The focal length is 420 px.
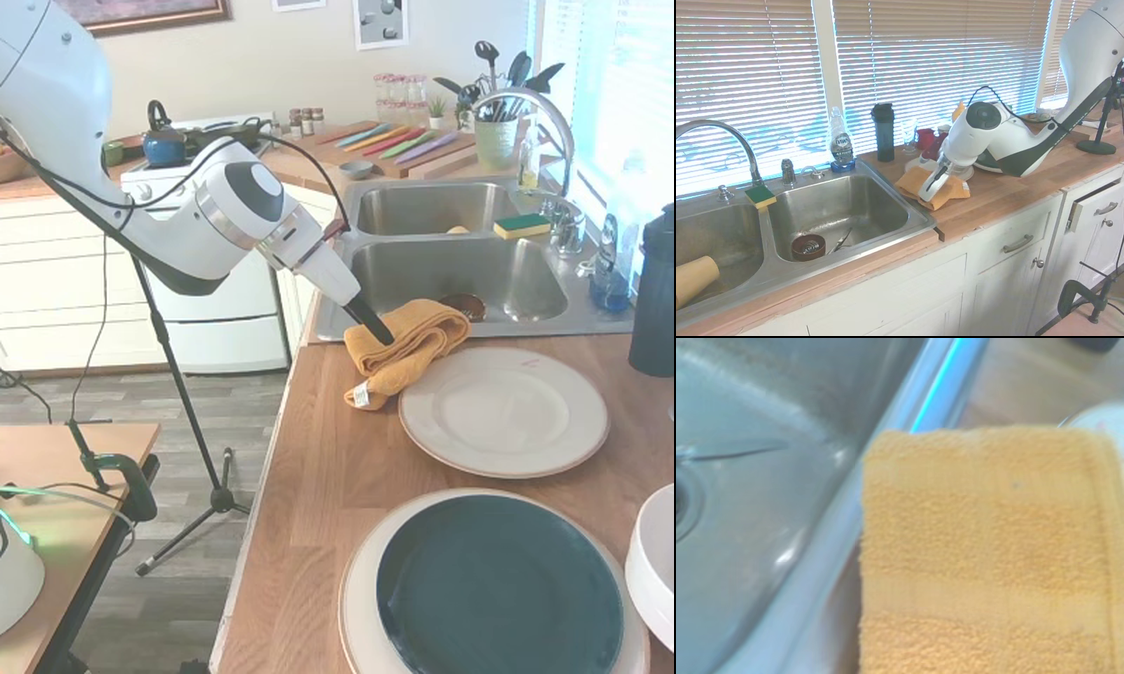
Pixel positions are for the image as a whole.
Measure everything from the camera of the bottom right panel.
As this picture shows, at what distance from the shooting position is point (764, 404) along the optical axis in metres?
0.48

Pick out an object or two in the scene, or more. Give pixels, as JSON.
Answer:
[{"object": "towel", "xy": [984, 554]}]
